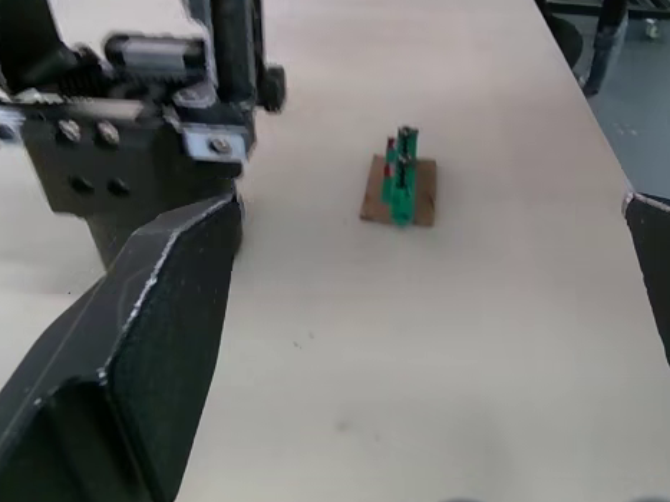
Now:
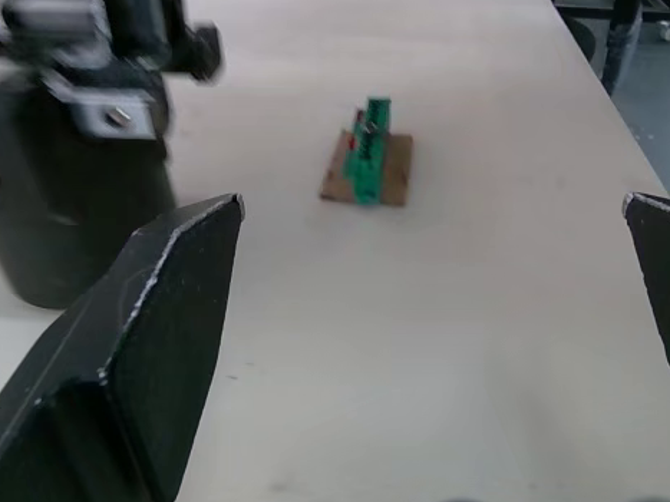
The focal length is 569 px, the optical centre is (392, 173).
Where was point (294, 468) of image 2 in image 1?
[356, 417]
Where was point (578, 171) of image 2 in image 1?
[570, 182]
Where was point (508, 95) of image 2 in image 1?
[510, 112]
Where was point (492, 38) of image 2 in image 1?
[494, 56]
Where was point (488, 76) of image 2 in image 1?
[492, 94]
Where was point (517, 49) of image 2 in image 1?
[516, 68]
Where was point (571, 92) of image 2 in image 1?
[564, 110]
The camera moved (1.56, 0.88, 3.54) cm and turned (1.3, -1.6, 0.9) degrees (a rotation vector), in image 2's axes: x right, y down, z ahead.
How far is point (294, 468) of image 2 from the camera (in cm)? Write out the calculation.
Same point in image 1: (356, 417)
Lens distortion: small
Without the rotation = (356, 417) rotated by (-1.3, 1.6, -0.9) degrees = (376, 433)
Shift in x = 376 − 294 = 82 px
Pixels from centre = 376 − 392 = -16 px
Depth = (focal length × move right − pixels from centre × move ahead) / shift = (569 × 1.56 − (-16) × 3.54) / 82 = (887.64 − (-56.64)) / 82 = 944.28 / 82 = 11.5 cm
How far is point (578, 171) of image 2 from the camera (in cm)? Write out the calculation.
Same point in image 1: (570, 182)
Lens distortion: small
Without the rotation = (570, 182) rotated by (-1.3, 1.6, -0.9) degrees = (588, 192)
Shift in y = 192 − 171 = 21 px
Pixels from centre = 192 − 173 = 19 px
Depth = (focal length × move down − pixels from centre × move ahead) / shift = (569 × 0.88 − 19 × 3.54) / 21 = (500.72 − 67.26) / 21 = 433.46 / 21 = 20.6 cm
